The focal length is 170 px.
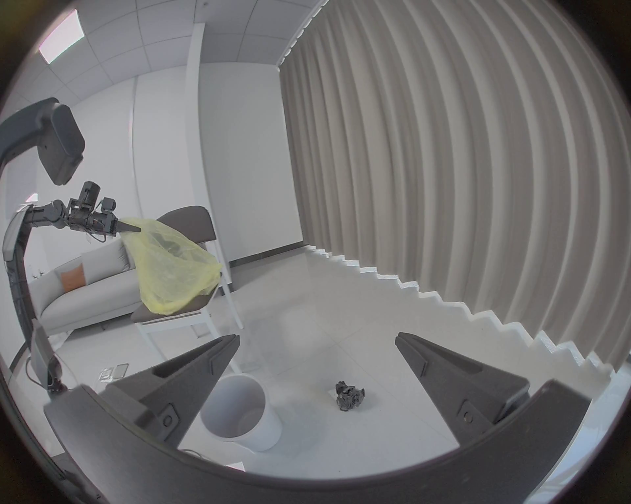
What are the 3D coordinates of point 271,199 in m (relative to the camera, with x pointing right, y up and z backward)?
(-0.595, 0.734, -2.266)

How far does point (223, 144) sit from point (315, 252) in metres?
1.898

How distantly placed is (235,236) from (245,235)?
147 millimetres

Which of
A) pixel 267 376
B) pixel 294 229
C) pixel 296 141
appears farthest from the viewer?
pixel 294 229

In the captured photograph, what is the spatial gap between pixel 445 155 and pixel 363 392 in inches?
46.92

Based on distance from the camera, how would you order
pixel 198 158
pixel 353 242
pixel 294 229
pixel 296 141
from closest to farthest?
pixel 198 158
pixel 353 242
pixel 296 141
pixel 294 229

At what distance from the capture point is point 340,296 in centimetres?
124.7

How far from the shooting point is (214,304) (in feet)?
4.399

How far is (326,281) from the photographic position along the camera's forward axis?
1.501 metres

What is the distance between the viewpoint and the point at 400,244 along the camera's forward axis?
3.852ft

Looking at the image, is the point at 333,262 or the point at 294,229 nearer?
the point at 333,262

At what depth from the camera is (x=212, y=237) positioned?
32.07 inches

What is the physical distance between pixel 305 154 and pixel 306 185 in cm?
39.6

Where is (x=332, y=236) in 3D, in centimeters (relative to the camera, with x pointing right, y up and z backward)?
(19.6, 18.2, -189.8)

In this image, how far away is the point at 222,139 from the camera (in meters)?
1.765

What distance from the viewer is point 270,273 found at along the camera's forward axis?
1.856 meters

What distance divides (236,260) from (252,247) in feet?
0.917

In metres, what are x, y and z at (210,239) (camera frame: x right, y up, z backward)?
(-0.552, 0.070, -0.811)

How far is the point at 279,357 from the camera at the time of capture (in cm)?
77.8

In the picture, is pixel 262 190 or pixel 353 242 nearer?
pixel 353 242

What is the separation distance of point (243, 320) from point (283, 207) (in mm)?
1695

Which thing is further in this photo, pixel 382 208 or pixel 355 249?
pixel 355 249

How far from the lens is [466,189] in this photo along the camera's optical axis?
0.675m
